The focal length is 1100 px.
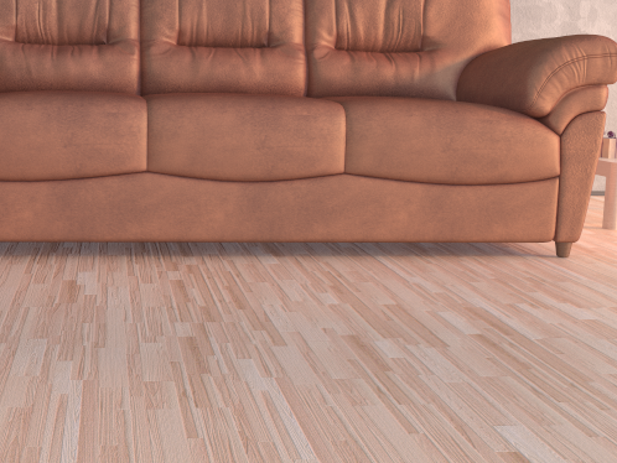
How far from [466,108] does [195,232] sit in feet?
2.82

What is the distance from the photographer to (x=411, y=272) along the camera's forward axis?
2.99 meters

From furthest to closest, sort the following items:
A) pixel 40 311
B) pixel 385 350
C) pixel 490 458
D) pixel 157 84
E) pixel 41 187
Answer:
pixel 157 84, pixel 41 187, pixel 40 311, pixel 385 350, pixel 490 458

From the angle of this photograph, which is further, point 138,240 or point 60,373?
point 138,240

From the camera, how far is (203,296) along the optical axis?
2591mm

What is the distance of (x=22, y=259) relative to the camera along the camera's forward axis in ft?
9.89

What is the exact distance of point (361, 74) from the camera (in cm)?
370

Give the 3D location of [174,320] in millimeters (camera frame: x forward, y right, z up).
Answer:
(2334, -288, -189)

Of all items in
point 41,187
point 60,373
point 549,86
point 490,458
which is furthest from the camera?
point 549,86

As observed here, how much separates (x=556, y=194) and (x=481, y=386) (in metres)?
1.47

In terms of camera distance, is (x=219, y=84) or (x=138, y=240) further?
(x=219, y=84)

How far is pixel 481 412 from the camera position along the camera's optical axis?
176 cm

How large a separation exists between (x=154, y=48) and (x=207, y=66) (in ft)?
0.62

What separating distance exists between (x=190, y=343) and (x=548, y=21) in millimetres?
3346

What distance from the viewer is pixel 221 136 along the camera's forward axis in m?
3.04

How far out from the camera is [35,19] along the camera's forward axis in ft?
11.8

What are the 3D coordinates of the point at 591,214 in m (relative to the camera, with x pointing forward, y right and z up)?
(4.41, 1.11, 0.06)

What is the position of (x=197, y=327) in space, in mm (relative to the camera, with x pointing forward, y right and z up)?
(2275, -231, -200)

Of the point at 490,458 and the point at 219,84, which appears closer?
the point at 490,458

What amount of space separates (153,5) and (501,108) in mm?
1215

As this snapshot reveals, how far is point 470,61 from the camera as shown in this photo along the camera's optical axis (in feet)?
12.7

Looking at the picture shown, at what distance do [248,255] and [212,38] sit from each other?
91 cm

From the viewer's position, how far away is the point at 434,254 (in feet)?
10.9
